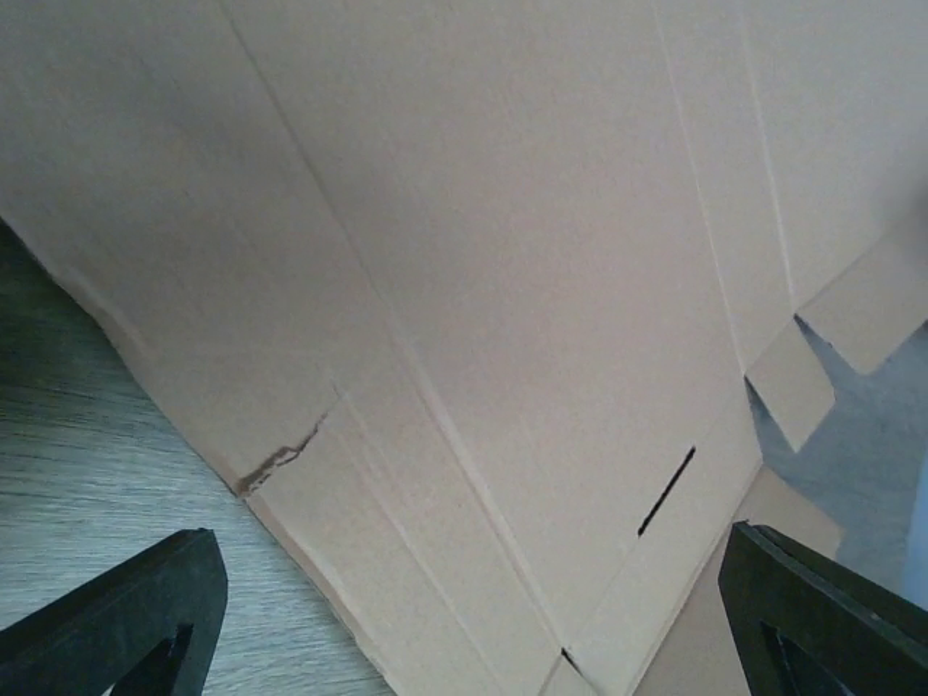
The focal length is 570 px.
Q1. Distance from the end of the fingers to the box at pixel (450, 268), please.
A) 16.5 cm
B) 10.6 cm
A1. B) 10.6 cm

